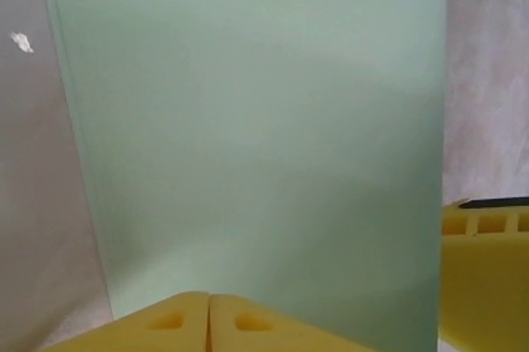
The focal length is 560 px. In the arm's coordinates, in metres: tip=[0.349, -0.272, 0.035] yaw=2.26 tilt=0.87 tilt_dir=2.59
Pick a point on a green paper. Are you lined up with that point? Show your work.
Green paper: pixel (258, 155)
Going straight down, the gripper lands at: (154, 291)
Error right in the picture ≈ 0.017 m
Error up in the picture ≈ 0.025 m
Picture right, in the arm's axes = (cos(yaw), sin(yaw)) = (cos(2.26), sin(2.26)) = (-0.636, 0.772)
Picture up, in the arm's axes = (-sin(yaw), cos(yaw)) = (-0.772, -0.636)
Move = error right × picture right + error up × picture up = 0.017 × (-0.636, 0.772) + 0.025 × (-0.772, -0.636) = (-0.030, -0.003) m
New position = tip + move = (0.349, -0.272) + (-0.030, -0.003) = (0.319, -0.275) m
Distance to move = √((-0.030)² + (-0.003)²) = 0.030 m
Lined up (within 0.02 m)? 0.030 ≥ 0.02, so no
